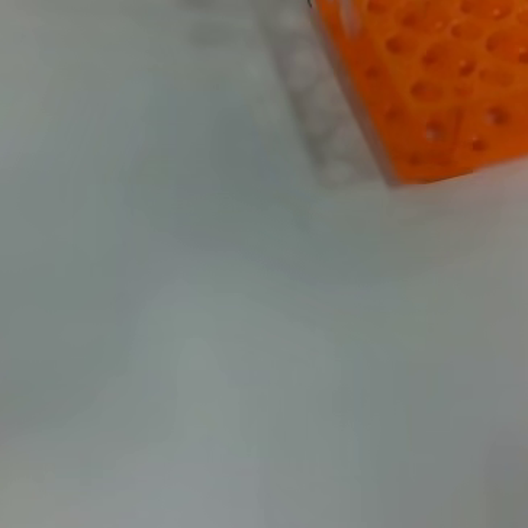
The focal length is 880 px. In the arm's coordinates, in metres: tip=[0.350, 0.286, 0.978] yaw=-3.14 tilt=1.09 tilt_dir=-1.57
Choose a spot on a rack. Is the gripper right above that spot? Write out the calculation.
Rack: pixel (502, 36)
Going straight down, the gripper lands: below the picture
Offset right in the picture ≈ 0.117 m
Offset up in the picture ≈ 0.296 m
Picture right, in the arm's axes = (cos(yaw), sin(yaw)) = (cos(-3.14), sin(-3.14)) = (-1.000, -0.002)
Picture up, in the arm's axes = (-sin(yaw), cos(yaw)) = (0.002, -1.000)
Move = offset right · picture right + offset up · picture up = 0.117 · (-1.000, -0.002) + 0.296 · (0.002, -1.000) = (-0.116, -0.296) m
Goal = tip + move = (0.350, 0.286) + (-0.116, -0.296) = (0.234, -0.010) m
Distance to move = √((-0.116)² + (-0.296)²) = 0.318 m
Lined up (within 0.02 m)? 0.318 ≥ 0.02, so no
